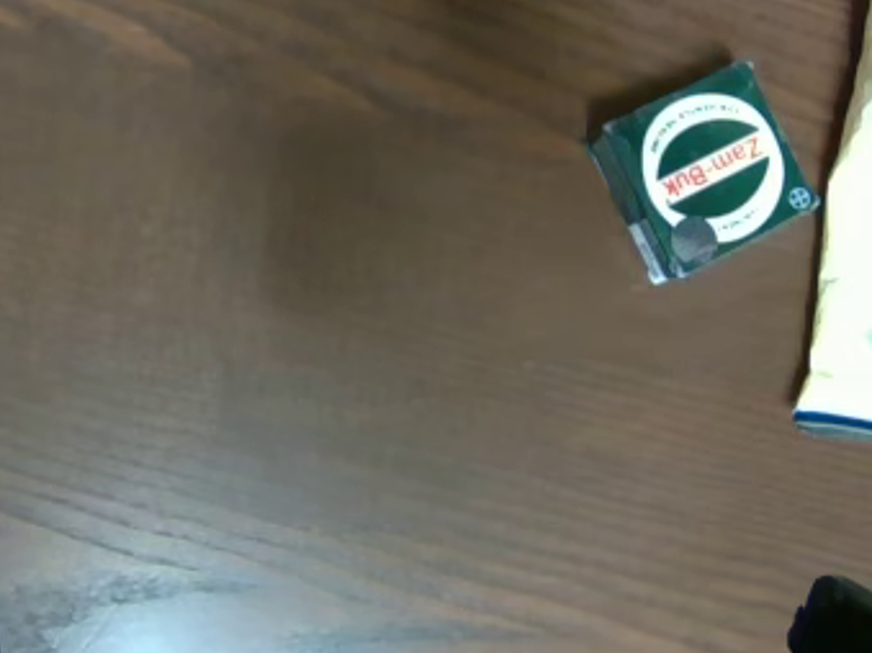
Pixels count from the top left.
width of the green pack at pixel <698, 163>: 6.6 centimetres
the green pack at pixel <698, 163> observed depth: 30.5 centimetres
